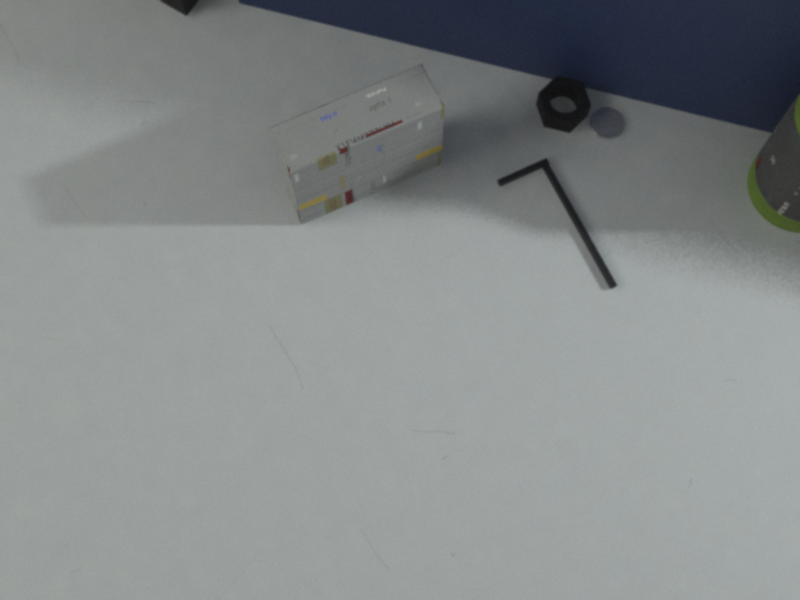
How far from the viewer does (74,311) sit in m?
0.618

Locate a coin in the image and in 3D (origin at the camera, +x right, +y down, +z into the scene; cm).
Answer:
[607, 123], at (11.5, -9.8, 64.7)

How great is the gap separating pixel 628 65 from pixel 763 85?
70mm

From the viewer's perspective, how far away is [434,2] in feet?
2.020

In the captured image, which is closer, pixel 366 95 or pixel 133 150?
pixel 366 95

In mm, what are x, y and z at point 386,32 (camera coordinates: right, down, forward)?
(-8, -151, 659)

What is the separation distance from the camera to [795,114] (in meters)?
0.559

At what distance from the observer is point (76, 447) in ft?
1.955

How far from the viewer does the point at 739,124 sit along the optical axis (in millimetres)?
648

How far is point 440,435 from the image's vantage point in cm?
59.7

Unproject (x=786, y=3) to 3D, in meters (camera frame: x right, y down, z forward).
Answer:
(0.177, -0.136, 0.535)

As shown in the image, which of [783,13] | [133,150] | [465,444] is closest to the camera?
[783,13]

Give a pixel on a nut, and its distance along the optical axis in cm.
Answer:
(567, 91), 64.8 cm

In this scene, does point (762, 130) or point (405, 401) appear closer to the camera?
point (405, 401)

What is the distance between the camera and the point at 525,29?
61.6cm

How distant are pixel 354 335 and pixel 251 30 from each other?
7.54 inches

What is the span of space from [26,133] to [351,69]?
7.27 inches

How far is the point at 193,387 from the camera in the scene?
0.605m

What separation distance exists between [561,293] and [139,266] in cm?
22.6
